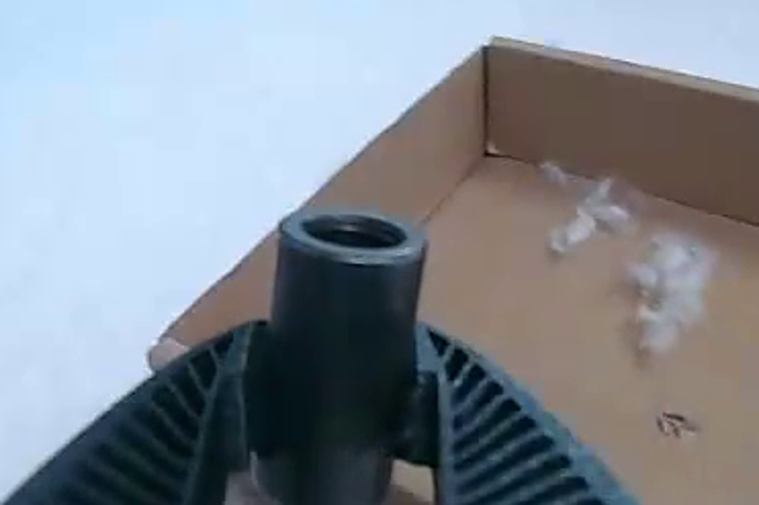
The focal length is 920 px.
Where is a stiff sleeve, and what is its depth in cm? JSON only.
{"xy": [348, 299], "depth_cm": 11.8}
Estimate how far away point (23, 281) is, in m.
0.288
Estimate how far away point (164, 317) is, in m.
0.267
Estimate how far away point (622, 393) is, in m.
0.221
